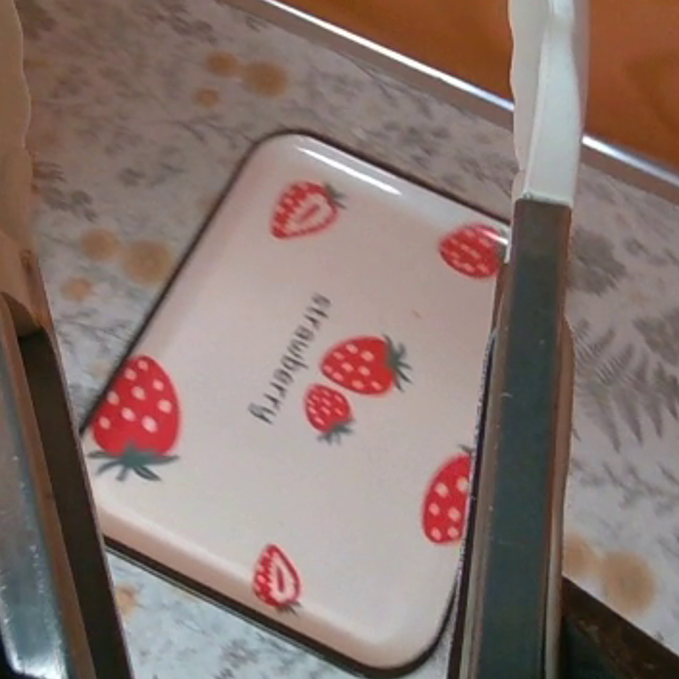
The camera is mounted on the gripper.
What distance lies between the white strawberry-printed tray at pixel (279, 437) and the tips of the gripper (inches)?
16.5 inches.
